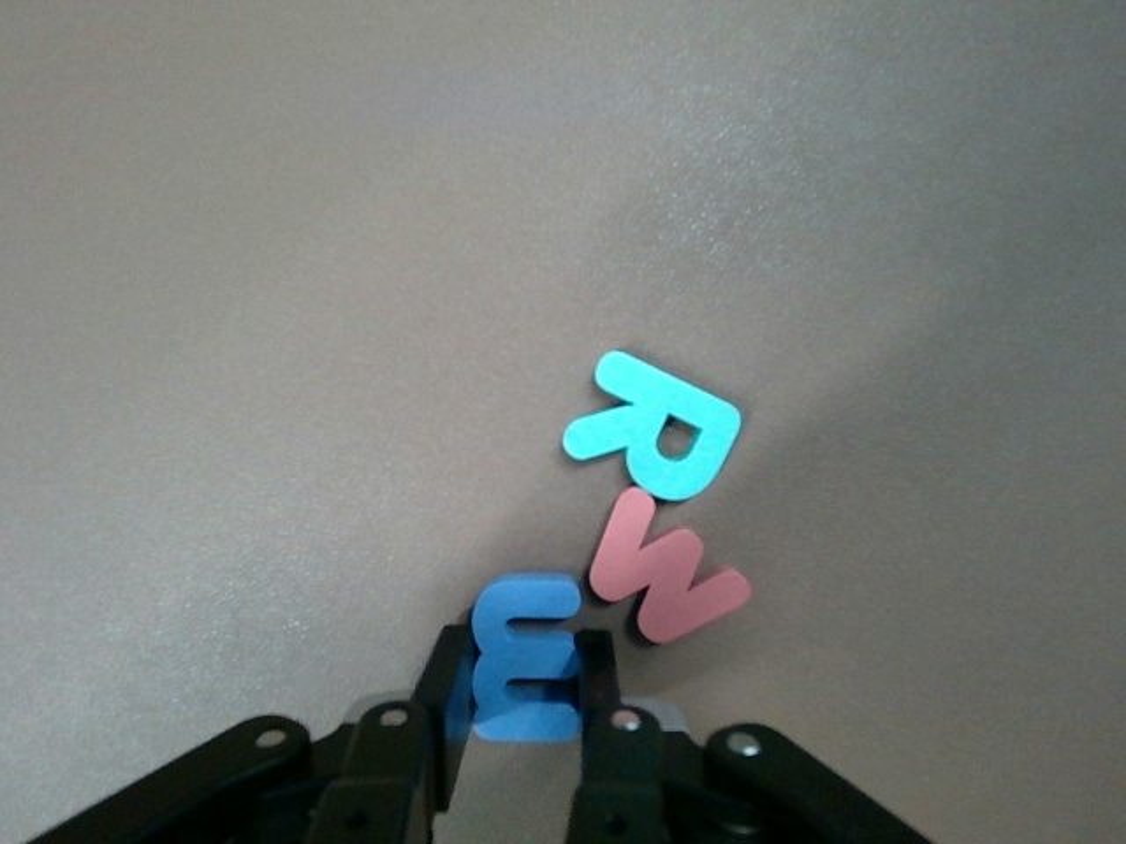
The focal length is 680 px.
1. From the red-pink lowercase m-like letter near (669, 577) to the blue lowercase m-like letter near (530, 649): what is the 3D move in camera-relative left/right, up/down and forward/back? Answer in millimeters. Positive means left and up and forward.
31, -16, 2
2. Does the blue lowercase m-like letter near (530, 649) measure more than 56 mm in width? True or false?
False
